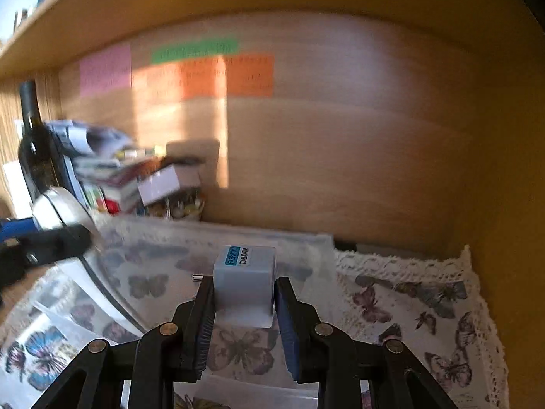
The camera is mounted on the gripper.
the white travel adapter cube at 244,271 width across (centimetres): 2.7
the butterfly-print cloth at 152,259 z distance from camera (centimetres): 30.6
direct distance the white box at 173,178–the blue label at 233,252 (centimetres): 22.7
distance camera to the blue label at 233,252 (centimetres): 11.7
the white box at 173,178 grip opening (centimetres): 3.7
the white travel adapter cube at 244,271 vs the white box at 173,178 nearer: white travel adapter cube
